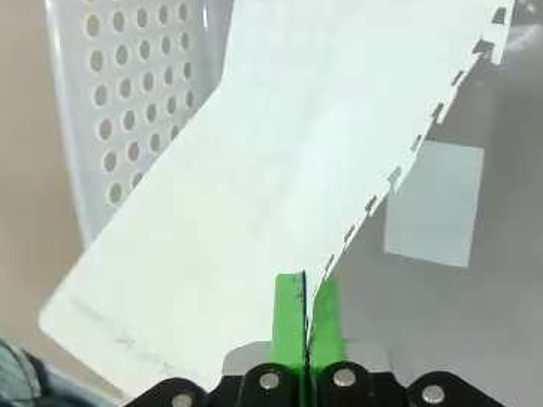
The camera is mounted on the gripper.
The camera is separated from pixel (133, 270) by 21 centimeters.
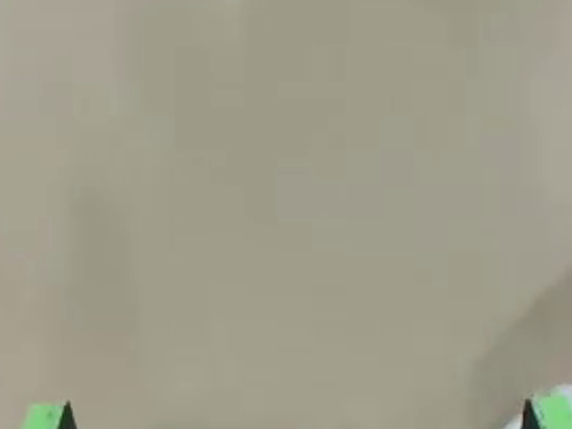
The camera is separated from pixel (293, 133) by 50 centimeters.
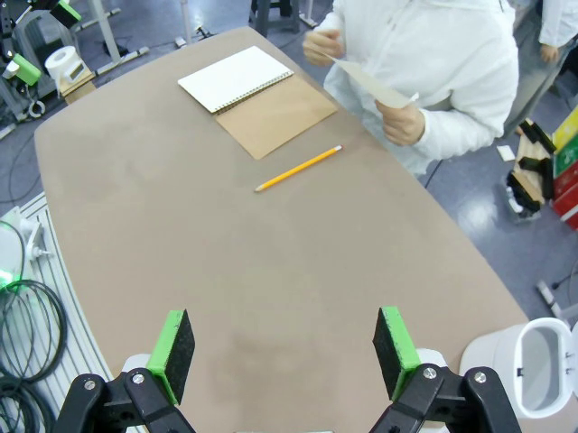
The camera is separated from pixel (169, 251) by 48 centimeters.
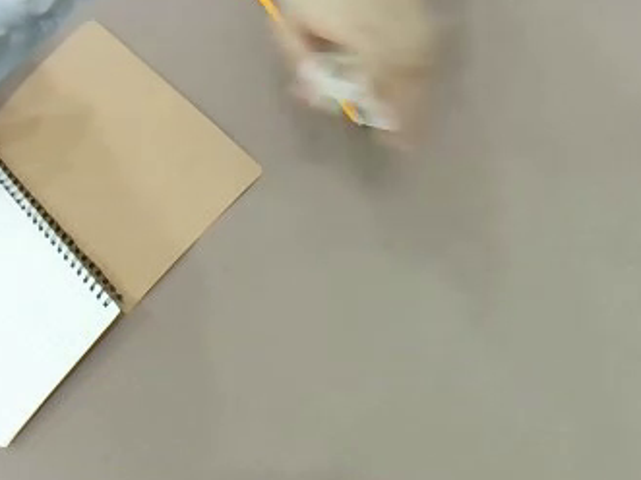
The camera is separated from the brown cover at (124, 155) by 50 centimeters.
